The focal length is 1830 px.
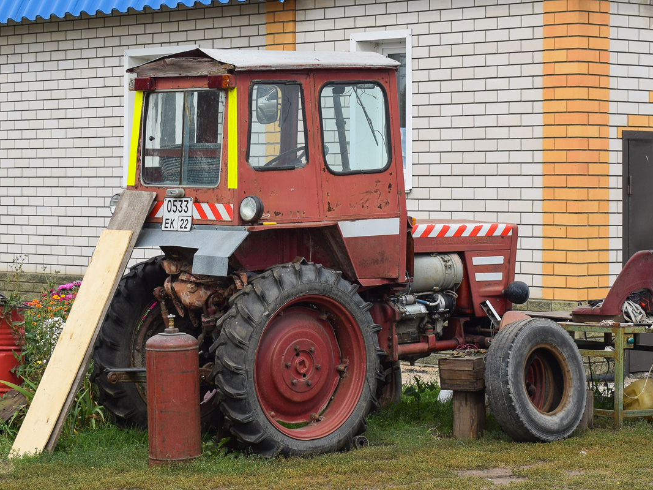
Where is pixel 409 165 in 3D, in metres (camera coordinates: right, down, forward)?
(0.89, -0.86, 19.84)

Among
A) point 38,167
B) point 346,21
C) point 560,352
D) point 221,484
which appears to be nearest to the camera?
point 221,484

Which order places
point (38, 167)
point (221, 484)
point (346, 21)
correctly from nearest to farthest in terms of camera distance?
point (221, 484)
point (346, 21)
point (38, 167)

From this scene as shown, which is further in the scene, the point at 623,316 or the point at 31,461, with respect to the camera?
the point at 623,316

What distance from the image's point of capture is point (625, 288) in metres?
14.0

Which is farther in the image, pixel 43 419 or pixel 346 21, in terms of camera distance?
pixel 346 21

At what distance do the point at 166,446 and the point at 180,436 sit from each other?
0.35 ft

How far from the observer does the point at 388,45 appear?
2038cm

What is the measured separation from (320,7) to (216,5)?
1.63 m

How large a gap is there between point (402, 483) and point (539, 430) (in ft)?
6.87

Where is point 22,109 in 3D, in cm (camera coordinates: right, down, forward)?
(-409, -182, 2466)

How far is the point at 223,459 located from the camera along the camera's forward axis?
11.3 m

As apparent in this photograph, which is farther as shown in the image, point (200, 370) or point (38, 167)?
point (38, 167)

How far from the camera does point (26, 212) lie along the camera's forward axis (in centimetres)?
2471

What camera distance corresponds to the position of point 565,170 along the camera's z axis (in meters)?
18.0

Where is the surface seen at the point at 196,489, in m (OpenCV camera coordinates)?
(-0.73, 1.37, 10.27)

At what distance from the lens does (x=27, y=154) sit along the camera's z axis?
24.6 metres

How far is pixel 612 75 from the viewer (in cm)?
1822

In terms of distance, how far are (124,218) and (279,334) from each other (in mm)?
1508

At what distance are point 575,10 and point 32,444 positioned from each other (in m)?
8.49

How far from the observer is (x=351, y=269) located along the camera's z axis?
12.6 metres

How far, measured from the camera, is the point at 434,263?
14.1 metres

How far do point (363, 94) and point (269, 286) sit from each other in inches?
83.4
